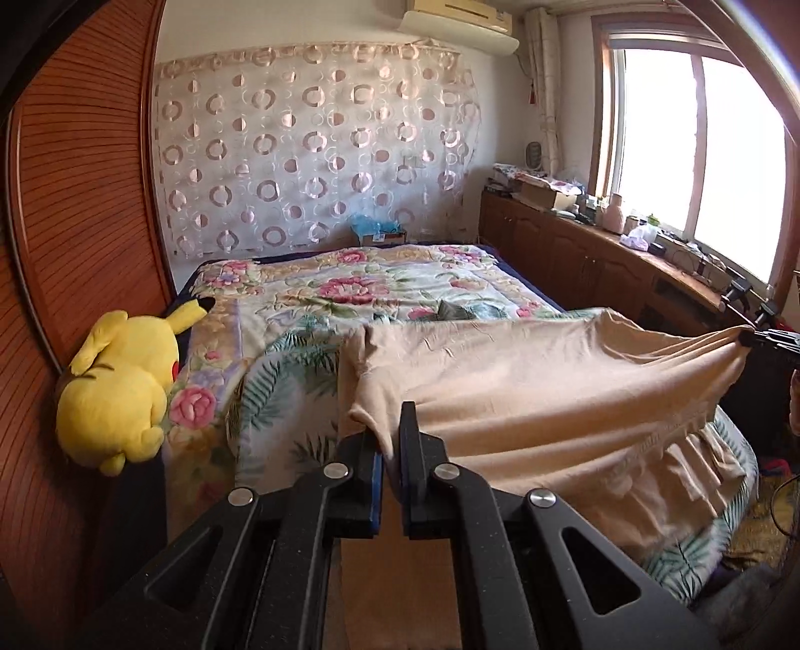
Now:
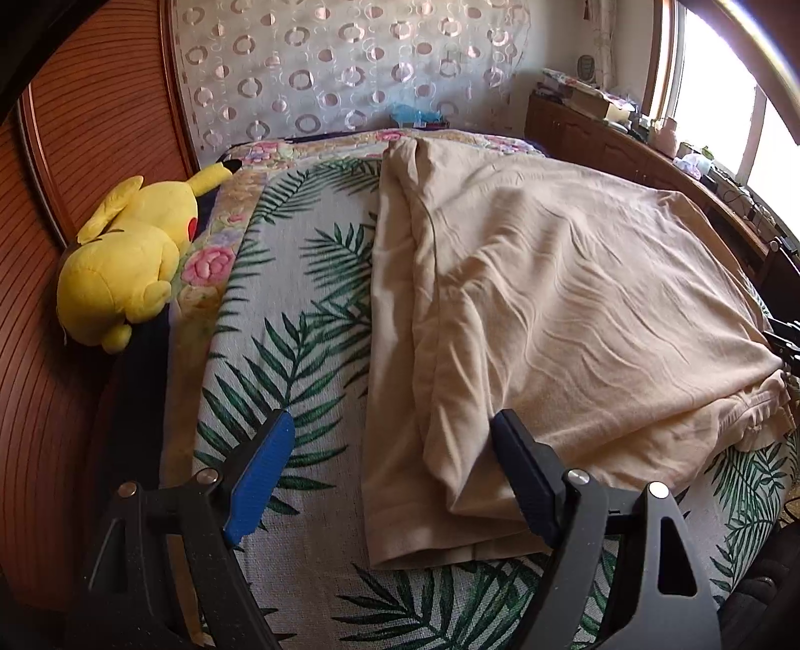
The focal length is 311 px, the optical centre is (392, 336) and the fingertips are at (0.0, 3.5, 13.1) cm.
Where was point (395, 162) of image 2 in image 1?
[349, 350]
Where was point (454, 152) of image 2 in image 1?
[392, 334]
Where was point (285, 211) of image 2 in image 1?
[266, 416]
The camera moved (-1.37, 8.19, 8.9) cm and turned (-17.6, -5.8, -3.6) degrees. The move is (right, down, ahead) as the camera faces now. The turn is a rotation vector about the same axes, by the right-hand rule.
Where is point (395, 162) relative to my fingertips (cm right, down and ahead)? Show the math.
Match in image 1: (349, 350)
Lens distortion: too large to triangulate
Depth by eye ≈ 24.7 cm
Right of the camera ≈ 0.3 cm
Down from the camera ≈ -15.6 cm
Offset = (right, down, depth) - fingertips = (0.3, -15.6, 24.7) - (0.0, 3.5, 13.1) = (0.3, -19.1, 11.6) cm
Between the fingers? no
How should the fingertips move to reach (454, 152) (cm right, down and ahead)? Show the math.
Match in image 1: (392, 334)
Lens distortion: too large to triangulate
Depth by eye ≈ 25.6 cm
Right of the camera ≈ 6.0 cm
Down from the camera ≈ -17.7 cm
Offset = (right, down, depth) - fingertips = (6.0, -17.7, 25.6) - (0.0, 3.5, 13.1) = (6.0, -21.2, 12.5) cm
Between the fingers? no
